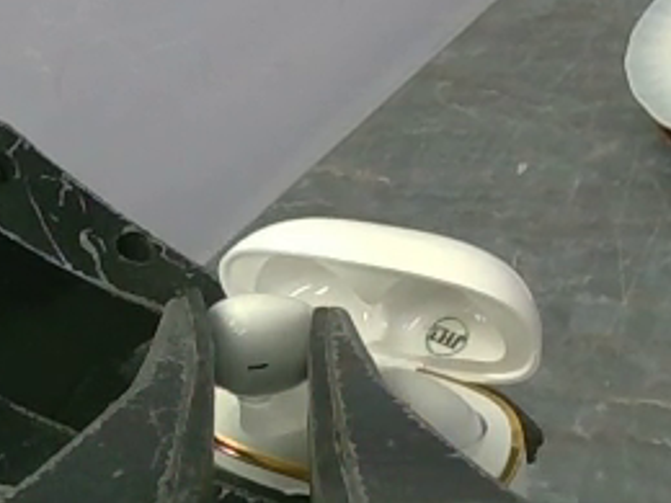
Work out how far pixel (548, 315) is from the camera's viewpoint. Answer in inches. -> Approx. 21.8in.
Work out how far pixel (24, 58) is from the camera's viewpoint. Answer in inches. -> Approx. 25.7in.
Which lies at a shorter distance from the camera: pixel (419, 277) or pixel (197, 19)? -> Pixel (419, 277).
